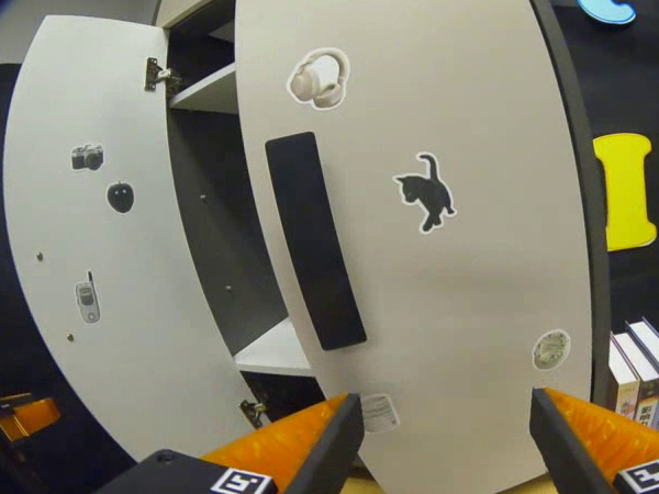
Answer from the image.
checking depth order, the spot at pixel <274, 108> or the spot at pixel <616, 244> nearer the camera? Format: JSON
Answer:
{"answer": "spot at pixel <274, 108>"}
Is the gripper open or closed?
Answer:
The gripper is open, with its two fingers apart.
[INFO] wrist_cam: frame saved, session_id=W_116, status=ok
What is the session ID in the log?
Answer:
The session ID is W_116.
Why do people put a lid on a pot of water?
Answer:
A lid keeps the heat in, so the water boils faster.
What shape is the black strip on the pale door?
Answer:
It is a long, narrow rectangle that looks slightly curved.
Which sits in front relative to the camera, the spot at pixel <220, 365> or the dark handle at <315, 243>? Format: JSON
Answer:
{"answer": "dark handle at <315, 243>"}
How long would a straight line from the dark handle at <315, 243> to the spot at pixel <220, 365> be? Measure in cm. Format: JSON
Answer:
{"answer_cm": 35.0}
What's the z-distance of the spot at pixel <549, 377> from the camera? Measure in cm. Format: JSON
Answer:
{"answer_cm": 26.8}
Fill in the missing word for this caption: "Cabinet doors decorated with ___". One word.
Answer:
Stickers
